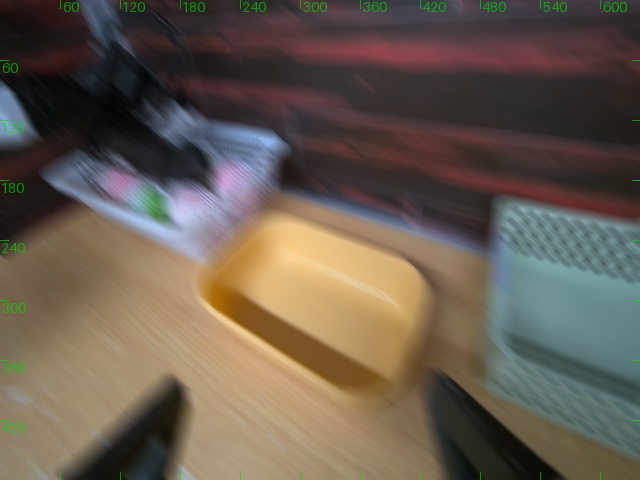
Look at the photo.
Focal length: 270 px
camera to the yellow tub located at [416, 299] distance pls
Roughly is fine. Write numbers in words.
Twelve inches.

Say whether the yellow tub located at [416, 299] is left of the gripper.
No.

